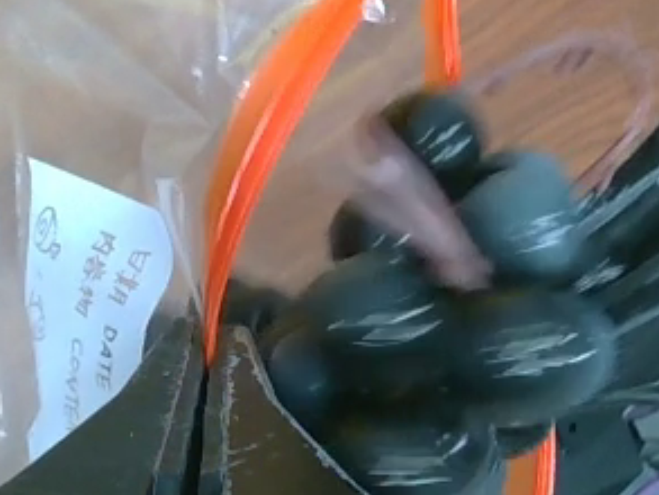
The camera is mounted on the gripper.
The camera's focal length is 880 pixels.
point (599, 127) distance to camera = 0.55 m
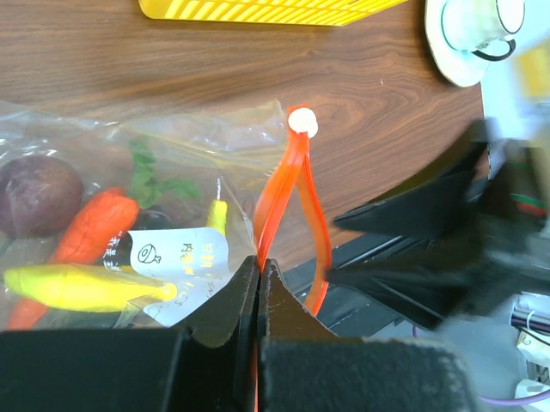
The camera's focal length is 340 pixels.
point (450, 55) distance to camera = 0.55 m
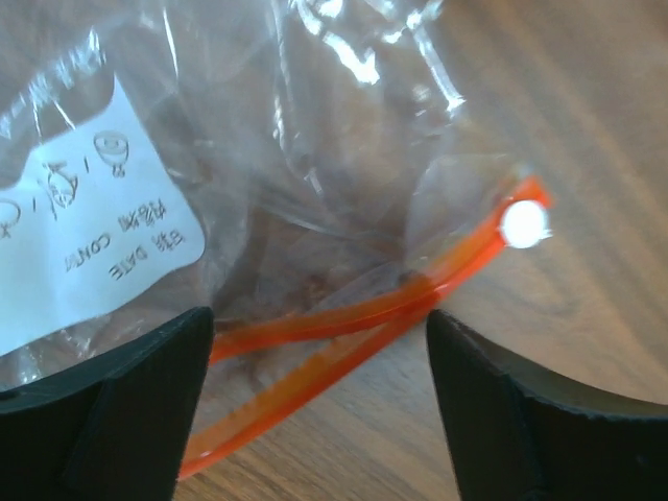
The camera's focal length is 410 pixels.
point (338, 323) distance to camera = 0.15 m
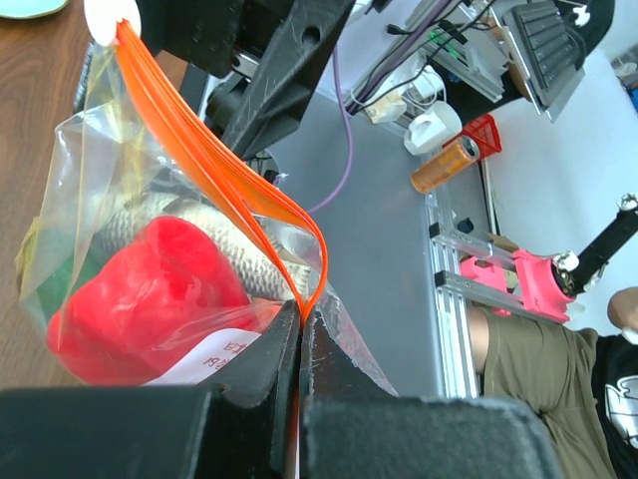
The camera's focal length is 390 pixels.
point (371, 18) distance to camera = 0.70 m
